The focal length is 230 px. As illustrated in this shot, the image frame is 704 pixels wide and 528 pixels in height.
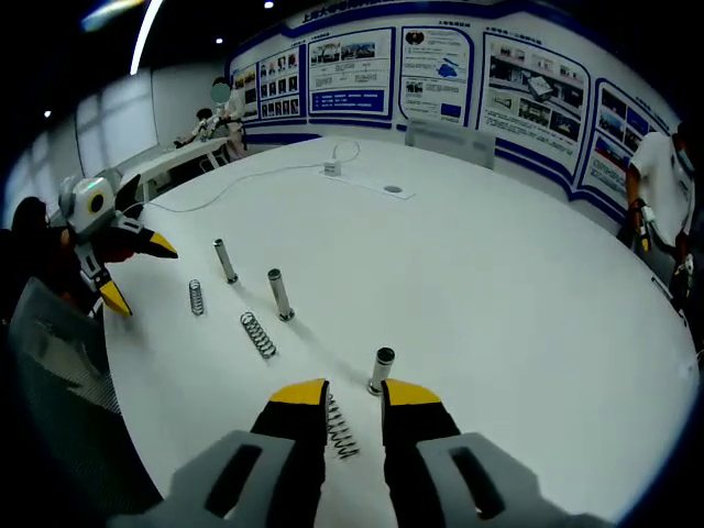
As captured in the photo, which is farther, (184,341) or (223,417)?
(184,341)

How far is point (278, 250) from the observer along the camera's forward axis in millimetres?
311

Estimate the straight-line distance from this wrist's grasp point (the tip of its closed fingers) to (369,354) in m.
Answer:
0.073

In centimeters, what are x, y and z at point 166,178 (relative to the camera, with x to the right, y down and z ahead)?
(-287.7, -141.7, 243.7)

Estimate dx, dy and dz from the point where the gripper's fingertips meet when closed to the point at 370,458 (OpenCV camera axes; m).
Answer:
(0.006, 0.073, 0.002)

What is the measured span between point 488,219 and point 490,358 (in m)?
0.326

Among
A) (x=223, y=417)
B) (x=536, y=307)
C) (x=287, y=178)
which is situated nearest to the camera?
(x=223, y=417)

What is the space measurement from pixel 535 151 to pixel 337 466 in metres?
2.221

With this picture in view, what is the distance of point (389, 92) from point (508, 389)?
245.7 cm

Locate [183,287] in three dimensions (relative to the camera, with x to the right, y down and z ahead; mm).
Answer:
(-232, 21, 249)

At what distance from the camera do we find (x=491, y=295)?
25.2cm

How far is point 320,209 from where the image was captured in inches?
16.00

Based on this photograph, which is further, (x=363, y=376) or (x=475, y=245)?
(x=475, y=245)

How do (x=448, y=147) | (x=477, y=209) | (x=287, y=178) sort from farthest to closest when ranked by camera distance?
(x=448, y=147) → (x=287, y=178) → (x=477, y=209)

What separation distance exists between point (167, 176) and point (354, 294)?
387.1 cm

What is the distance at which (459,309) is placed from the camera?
0.776 ft

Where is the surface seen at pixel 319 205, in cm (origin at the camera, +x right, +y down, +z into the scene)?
(-6.8, -12.5, 42.1)

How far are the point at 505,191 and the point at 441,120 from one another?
1.597 m

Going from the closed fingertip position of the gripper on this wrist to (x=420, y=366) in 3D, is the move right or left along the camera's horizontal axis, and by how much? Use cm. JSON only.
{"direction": "right", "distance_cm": 5.3}

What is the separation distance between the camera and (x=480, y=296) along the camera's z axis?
0.826 feet

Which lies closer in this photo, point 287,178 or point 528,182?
point 287,178

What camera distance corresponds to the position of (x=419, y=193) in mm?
484

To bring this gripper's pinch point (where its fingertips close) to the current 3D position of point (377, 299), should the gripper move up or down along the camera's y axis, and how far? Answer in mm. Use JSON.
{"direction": "up", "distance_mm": 32}

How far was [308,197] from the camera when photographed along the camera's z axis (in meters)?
0.449

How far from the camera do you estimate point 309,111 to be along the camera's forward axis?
2.412 metres

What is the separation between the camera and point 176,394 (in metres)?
0.145

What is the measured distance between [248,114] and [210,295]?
14.218ft
